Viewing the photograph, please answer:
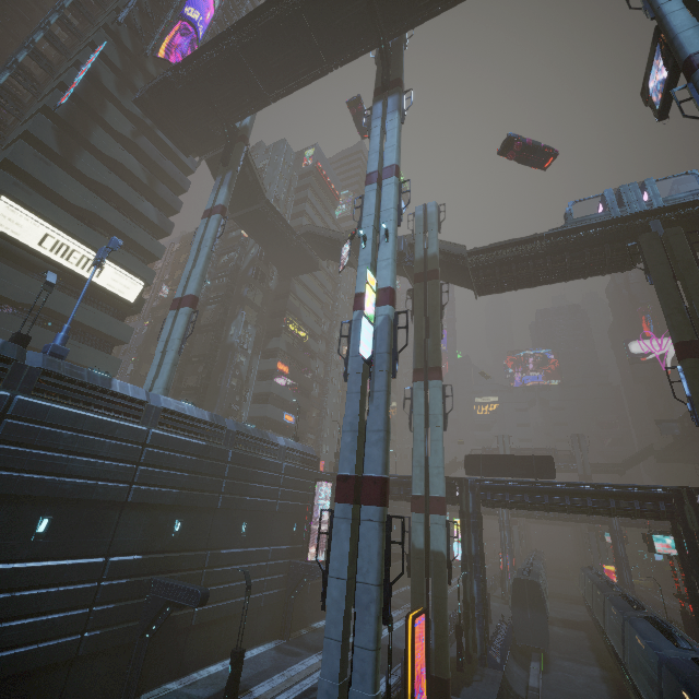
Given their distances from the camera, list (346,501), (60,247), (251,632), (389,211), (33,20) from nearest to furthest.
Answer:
(346,501) → (389,211) → (251,632) → (60,247) → (33,20)

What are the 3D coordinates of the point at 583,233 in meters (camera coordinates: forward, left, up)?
(26.81, -17.97, 8.92)

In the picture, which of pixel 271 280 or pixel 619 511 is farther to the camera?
pixel 271 280

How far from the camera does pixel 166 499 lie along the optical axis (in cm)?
1902

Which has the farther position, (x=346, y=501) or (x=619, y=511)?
(x=619, y=511)

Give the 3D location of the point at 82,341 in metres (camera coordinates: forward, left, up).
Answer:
(27.92, 21.33, 0.65)

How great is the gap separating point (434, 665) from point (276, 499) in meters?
14.3

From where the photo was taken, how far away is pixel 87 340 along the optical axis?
2828 cm

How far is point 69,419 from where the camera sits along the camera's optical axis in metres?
15.5

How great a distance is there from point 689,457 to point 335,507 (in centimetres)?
8181

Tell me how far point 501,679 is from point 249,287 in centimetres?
4226

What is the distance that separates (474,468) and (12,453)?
1315 inches

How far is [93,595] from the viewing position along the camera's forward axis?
15477 millimetres

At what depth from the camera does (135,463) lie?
59.6ft

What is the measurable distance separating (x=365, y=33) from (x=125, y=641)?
40.3 metres

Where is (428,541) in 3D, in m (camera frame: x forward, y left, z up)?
(21.61, -4.90, -11.85)

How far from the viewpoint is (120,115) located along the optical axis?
31.6 meters

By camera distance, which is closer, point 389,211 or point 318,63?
point 389,211

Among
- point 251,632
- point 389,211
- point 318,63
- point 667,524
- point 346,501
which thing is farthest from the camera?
point 667,524

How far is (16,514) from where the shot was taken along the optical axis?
13.7 metres

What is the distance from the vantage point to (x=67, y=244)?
85.0ft

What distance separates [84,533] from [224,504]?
7.99 m

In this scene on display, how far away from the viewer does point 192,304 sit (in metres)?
25.4
